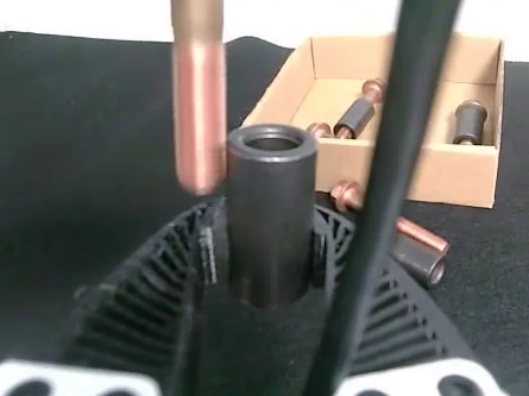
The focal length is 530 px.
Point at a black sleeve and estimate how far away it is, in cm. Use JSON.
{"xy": [270, 206], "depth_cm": 10.7}
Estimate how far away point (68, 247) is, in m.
0.327
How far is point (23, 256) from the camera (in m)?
0.329
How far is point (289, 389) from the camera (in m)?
0.234
